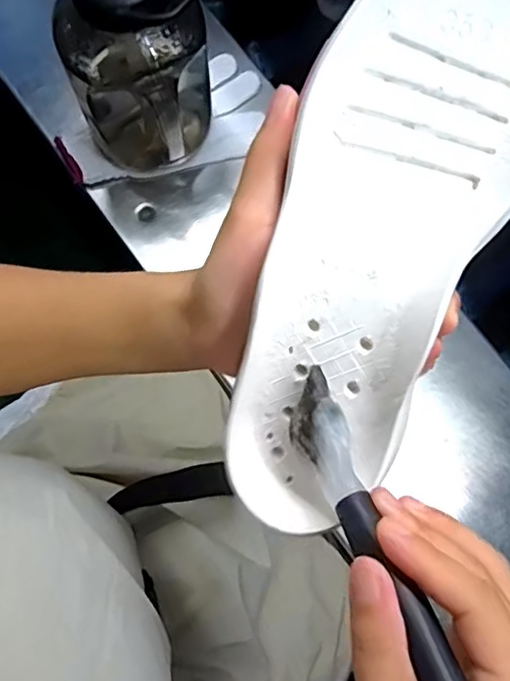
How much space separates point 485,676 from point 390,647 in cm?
3.0

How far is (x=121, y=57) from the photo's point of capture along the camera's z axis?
0.598 meters

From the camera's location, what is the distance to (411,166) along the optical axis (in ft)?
0.756

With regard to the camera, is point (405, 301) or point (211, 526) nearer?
point (405, 301)

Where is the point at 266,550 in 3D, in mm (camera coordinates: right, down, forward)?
(11, 181, 514)

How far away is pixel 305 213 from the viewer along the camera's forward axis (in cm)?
23.1

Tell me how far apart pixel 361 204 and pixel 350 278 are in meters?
0.030

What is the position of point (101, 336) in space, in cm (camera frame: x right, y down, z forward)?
(-6.9, -0.2, 27.7)

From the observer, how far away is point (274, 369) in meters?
0.254

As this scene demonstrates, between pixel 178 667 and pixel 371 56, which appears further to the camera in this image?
pixel 178 667

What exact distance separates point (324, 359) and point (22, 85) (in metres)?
0.583

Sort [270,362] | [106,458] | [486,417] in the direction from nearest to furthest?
[270,362], [106,458], [486,417]

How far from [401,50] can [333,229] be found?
69 mm

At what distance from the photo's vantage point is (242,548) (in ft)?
1.680

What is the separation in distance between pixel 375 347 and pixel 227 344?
0.063 metres

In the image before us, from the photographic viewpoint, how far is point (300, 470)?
268mm

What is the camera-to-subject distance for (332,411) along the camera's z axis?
0.771 feet

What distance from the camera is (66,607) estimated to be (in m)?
0.245

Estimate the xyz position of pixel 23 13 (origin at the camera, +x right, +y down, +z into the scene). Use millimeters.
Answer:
(-260, -372, 702)

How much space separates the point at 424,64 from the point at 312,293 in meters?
0.095

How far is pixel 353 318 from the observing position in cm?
24.1

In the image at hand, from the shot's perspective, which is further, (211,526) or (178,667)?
(211,526)

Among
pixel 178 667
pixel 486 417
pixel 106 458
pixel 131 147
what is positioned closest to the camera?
pixel 178 667
